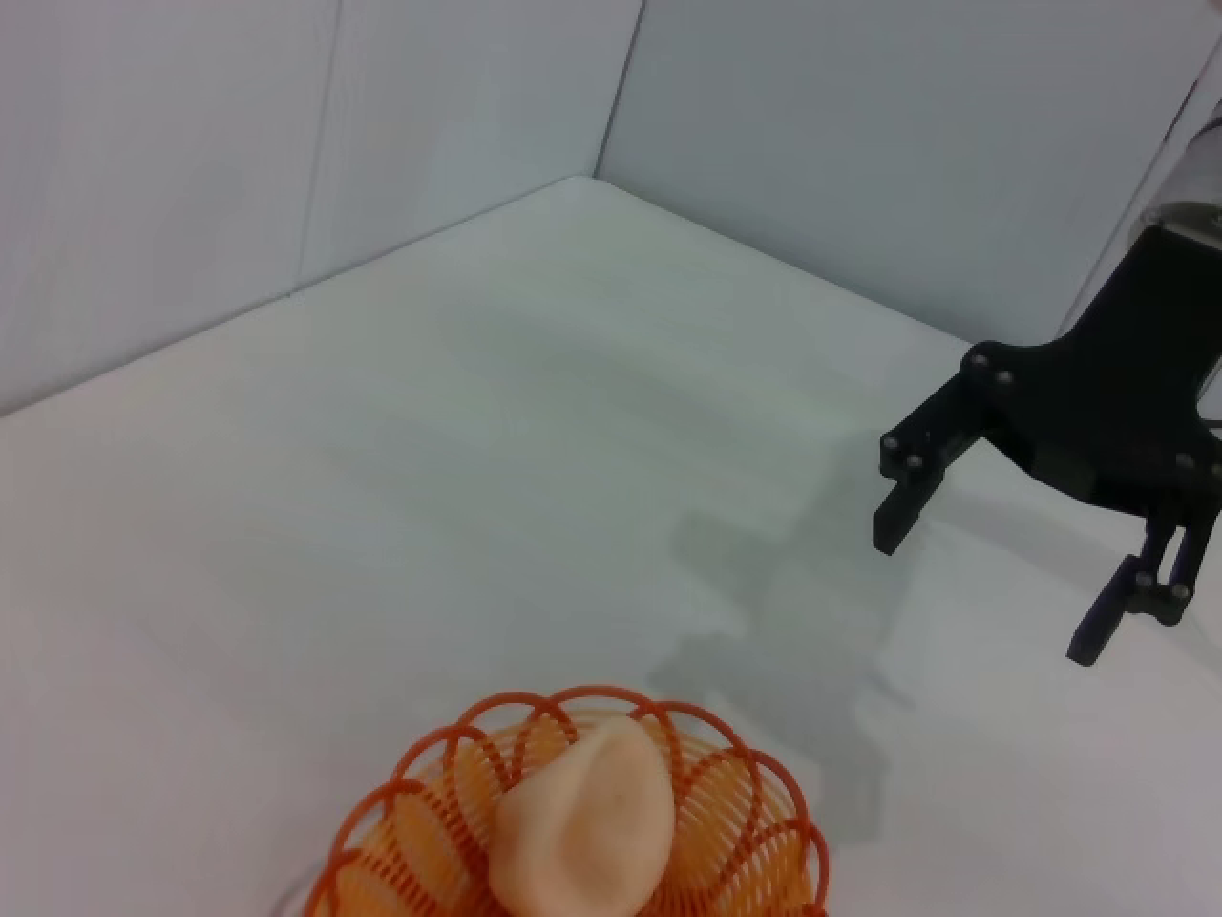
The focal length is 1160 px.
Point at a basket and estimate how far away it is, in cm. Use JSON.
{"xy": [745, 841], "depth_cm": 36.8}
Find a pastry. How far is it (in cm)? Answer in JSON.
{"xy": [583, 818], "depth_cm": 32.8}
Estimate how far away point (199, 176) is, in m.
0.525
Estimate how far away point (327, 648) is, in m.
0.433
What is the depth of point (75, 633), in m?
0.407
